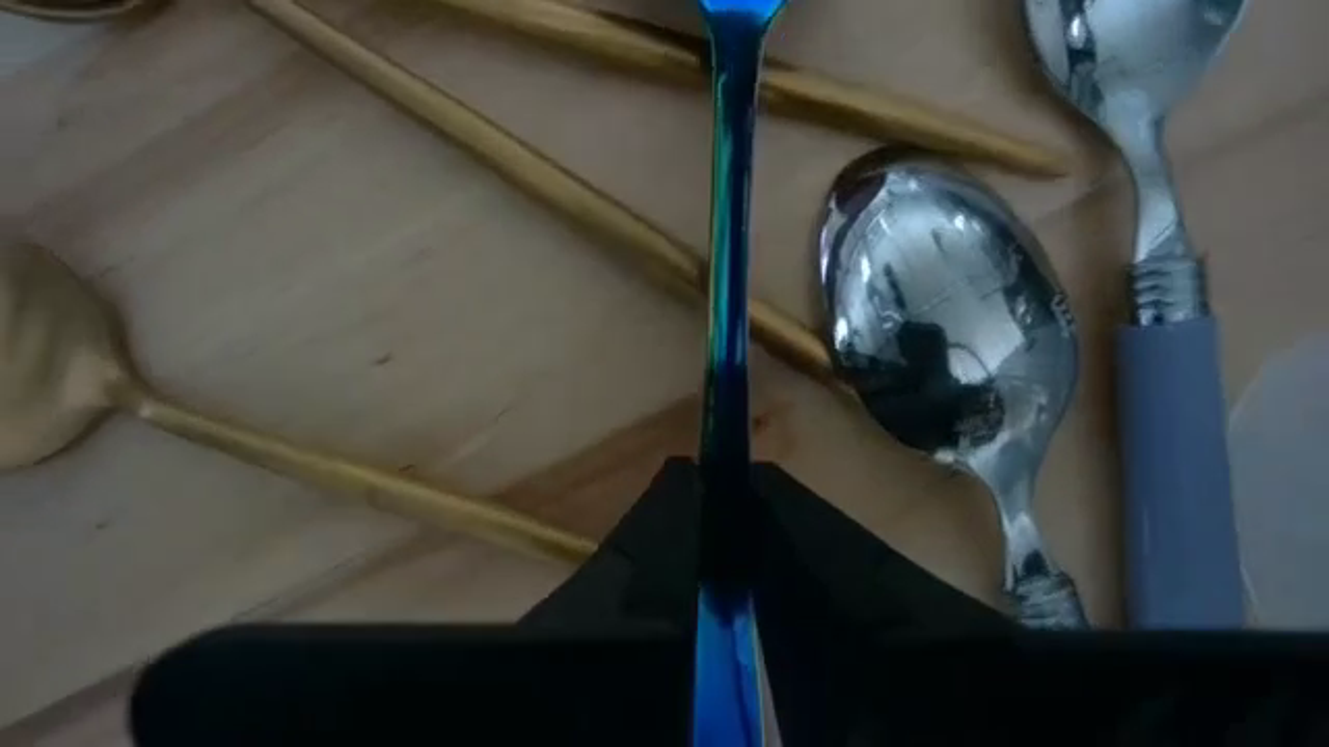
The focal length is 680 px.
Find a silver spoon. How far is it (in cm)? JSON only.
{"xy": [952, 324], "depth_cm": 10.3}
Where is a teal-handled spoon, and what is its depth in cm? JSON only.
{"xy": [727, 675], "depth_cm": 10.0}
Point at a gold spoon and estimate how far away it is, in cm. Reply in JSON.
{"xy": [71, 382], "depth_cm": 9.9}
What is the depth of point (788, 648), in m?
0.079
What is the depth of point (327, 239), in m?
0.104
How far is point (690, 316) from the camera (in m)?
0.107
